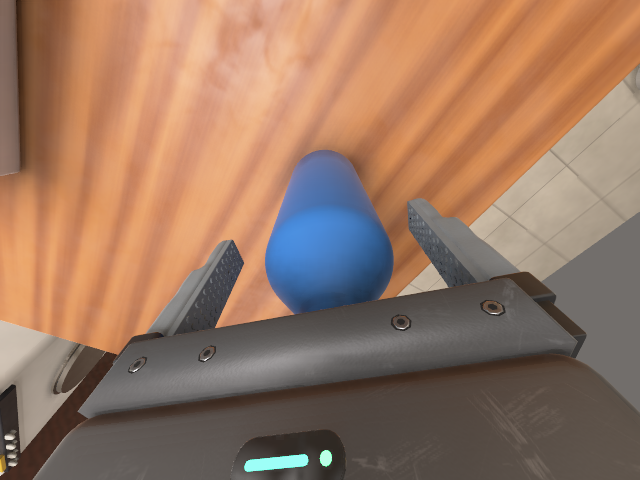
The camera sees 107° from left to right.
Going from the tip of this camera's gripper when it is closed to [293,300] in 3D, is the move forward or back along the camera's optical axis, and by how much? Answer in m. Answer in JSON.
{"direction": "back", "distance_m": 0.035}

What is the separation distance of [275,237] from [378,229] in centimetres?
5.7

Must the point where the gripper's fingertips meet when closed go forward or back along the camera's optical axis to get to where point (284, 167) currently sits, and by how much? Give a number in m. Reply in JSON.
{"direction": "forward", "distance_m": 0.131}

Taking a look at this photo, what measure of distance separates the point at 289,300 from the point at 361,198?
79 mm

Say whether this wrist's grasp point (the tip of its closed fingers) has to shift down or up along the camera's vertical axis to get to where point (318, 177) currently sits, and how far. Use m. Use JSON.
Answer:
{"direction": "up", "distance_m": 0.042}

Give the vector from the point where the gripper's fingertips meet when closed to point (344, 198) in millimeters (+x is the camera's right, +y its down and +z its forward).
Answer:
(15, -21, -12)

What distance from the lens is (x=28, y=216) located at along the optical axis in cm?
31.5

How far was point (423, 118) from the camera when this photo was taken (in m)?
0.257

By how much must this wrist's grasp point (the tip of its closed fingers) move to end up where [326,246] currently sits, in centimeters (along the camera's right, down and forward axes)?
(0.3, 0.7, -3.7)

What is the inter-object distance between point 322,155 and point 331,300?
0.178 metres

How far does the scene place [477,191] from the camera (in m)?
0.300

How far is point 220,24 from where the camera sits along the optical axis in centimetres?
21.8

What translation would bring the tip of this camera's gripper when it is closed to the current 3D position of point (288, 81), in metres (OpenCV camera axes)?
(-0.032, -0.156, 0.087)

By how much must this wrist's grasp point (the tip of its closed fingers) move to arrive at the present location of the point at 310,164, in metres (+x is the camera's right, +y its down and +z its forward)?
(-0.009, -0.066, 0.066)

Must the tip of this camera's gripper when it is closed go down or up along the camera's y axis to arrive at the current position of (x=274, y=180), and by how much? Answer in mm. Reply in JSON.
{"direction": "up", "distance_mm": 69}

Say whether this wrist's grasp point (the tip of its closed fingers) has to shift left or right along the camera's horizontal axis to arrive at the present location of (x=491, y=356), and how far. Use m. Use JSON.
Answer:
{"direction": "right", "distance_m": 0.034}

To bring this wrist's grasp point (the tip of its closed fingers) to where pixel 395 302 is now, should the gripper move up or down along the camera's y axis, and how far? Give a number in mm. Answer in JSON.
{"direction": "down", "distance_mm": 20}

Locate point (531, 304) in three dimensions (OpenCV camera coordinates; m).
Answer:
(0.047, 0.014, 0.053)

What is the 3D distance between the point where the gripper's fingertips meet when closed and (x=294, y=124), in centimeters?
16.5

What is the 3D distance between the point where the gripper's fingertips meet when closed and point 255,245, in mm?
208
